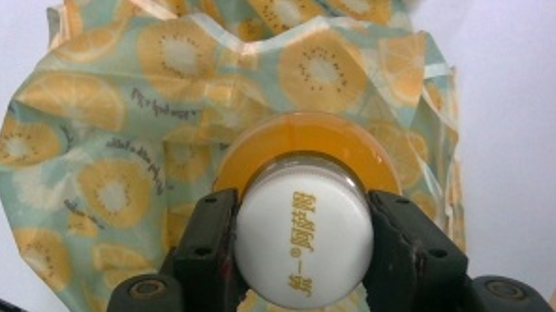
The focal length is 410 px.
Planning a pinch grasp on the white cap near (305, 228): how wide is it? Reply in plain English. Close to 3.0 centimetres.
Find the depth of the white cap near (305, 228). Reply in plain English. I'd say 9.2 centimetres.
